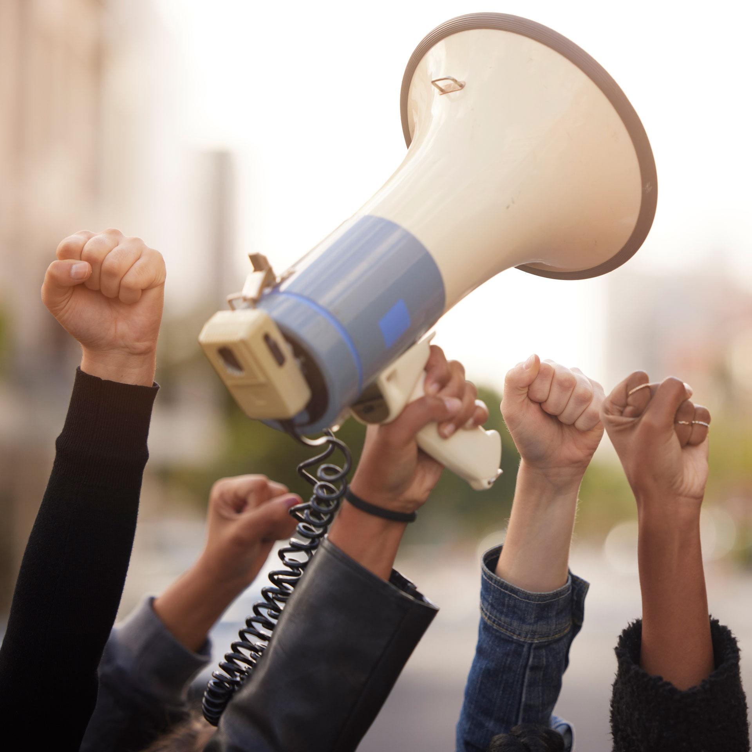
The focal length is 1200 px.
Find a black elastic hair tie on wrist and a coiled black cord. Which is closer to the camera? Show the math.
Black elastic hair tie on wrist: pixel (378, 509), depth: about 95.6 cm
Coiled black cord: pixel (285, 577), depth: about 106.1 cm
Comparison: 95.6 < 106.1
Closer: black elastic hair tie on wrist
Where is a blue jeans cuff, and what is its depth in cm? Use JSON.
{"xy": [530, 605], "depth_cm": 112.4}
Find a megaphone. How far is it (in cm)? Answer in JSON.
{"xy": [443, 231], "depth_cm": 97.6}
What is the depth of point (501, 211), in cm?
102.0
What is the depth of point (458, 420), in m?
0.999
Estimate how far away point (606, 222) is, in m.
1.091
